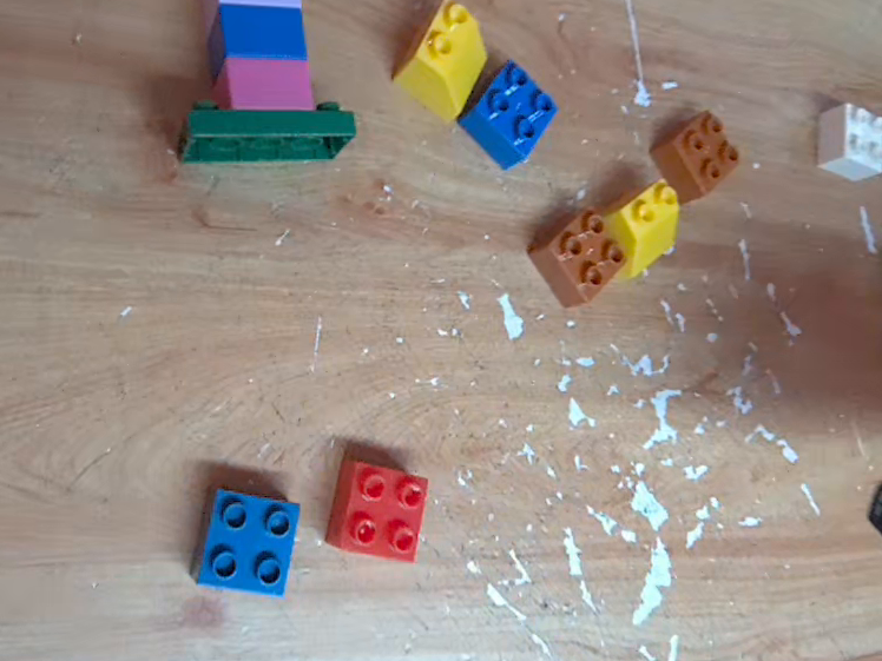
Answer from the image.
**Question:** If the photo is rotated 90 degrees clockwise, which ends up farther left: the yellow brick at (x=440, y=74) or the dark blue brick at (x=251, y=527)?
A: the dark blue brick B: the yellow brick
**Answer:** A

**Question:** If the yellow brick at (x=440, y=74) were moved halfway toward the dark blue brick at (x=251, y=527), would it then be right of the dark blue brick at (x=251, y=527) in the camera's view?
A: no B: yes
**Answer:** B

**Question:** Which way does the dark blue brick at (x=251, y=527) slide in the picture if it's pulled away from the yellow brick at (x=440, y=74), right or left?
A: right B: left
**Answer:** B

